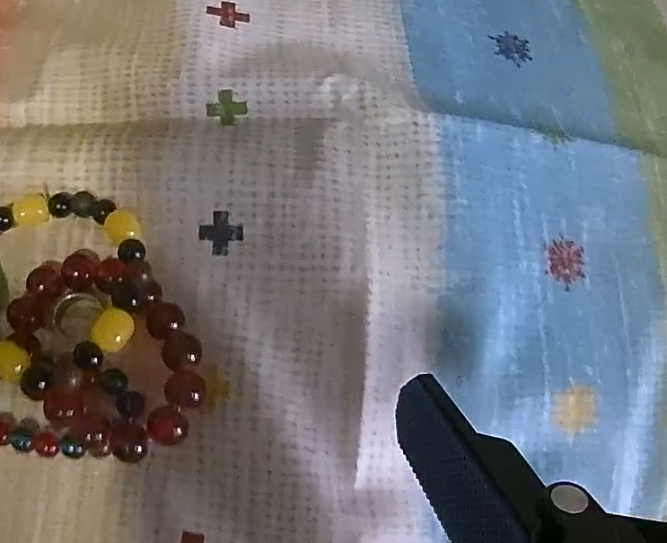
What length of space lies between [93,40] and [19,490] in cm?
19.6

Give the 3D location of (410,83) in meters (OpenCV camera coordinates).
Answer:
(0.037, -0.082, 0.235)

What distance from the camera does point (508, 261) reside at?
0.210 metres

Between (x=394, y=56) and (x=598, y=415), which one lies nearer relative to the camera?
(x=598, y=415)

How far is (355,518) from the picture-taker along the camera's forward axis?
0.170 metres

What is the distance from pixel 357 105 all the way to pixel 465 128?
0.046m

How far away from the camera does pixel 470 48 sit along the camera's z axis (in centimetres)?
25.1

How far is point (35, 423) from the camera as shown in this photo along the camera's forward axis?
0.168 meters

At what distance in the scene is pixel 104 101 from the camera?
21.0 centimetres

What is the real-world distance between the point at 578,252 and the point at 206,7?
200 millimetres

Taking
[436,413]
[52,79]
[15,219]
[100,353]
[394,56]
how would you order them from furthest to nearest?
[394,56]
[52,79]
[15,219]
[100,353]
[436,413]

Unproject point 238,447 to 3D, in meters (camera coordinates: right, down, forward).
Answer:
(-0.029, 0.057, 0.172)

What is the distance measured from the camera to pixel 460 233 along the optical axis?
0.209 m

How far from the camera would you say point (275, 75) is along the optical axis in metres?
0.222

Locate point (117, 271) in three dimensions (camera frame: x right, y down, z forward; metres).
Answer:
(-0.075, 0.001, 0.183)

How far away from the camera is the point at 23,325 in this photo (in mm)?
167

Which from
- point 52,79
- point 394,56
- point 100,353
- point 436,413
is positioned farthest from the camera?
point 394,56

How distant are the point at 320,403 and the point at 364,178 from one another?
0.085 meters

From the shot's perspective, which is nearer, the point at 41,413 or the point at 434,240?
the point at 41,413

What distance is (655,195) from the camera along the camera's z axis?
240mm

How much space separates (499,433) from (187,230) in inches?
5.40

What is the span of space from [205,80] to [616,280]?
0.197 meters
